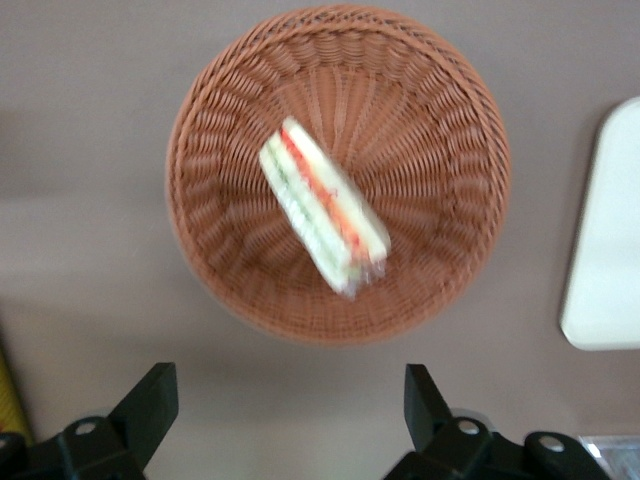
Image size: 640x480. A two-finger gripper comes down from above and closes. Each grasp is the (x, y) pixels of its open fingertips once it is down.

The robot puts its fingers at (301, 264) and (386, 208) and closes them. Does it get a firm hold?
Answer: Yes

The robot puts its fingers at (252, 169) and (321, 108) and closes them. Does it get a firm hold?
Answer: No

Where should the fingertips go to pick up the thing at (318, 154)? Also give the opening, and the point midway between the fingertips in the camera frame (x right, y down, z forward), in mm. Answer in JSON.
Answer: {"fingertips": [[297, 264], [377, 194]], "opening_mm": 82, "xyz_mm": [10, -11, 298]}

